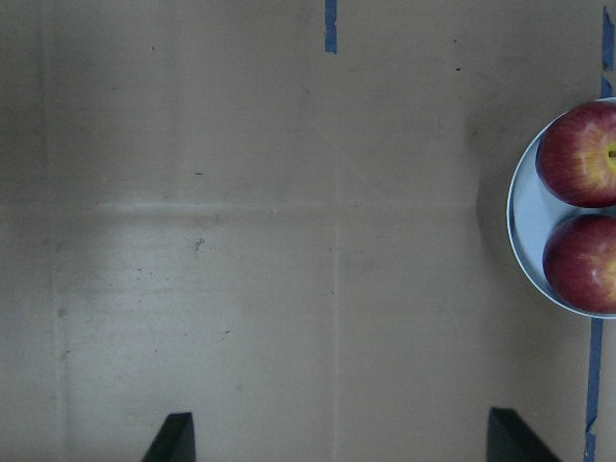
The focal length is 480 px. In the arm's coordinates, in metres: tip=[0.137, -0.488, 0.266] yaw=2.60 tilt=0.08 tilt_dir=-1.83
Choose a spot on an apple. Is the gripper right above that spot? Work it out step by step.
Apple: at (584, 152)
Spot straight below the gripper: (324, 308)
Gap right in the image ≈ 0.187 m
Gap up in the image ≈ 0.120 m
Image right, in the arm's axes = (cos(yaw), sin(yaw)) = (cos(2.60), sin(2.60)) = (-0.857, 0.516)
Image up, in the arm's axes = (-sin(yaw), cos(yaw)) = (-0.516, -0.857)
Move = gap right × image right + gap up × image up = 0.187 × (-0.857, 0.516) + 0.120 × (-0.516, -0.857) = (-0.222, -0.006) m
Target = tip + move = (0.137, -0.488) + (-0.222, -0.006) = (-0.085, -0.494) m
Distance to move = √((-0.222)² + (-0.006)²) = 0.222 m
Lined up (within 0.02 m)? 0.222 ≥ 0.02, so no
